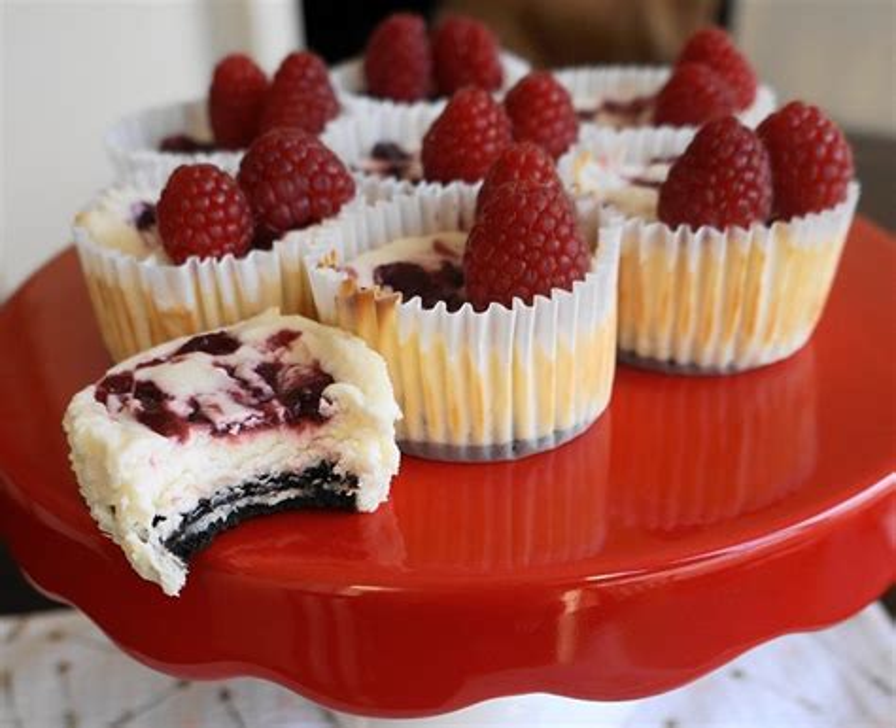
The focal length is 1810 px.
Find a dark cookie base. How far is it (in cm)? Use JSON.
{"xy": [492, 449], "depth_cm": 37.1}
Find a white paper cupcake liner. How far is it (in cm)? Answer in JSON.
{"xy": [184, 286], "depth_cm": 38.5}
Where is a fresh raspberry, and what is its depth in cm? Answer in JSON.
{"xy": [524, 246], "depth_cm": 36.0}
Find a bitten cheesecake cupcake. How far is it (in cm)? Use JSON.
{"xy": [231, 435], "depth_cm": 34.5}
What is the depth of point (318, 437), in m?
0.35
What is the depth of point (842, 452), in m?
0.36
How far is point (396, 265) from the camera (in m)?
0.39
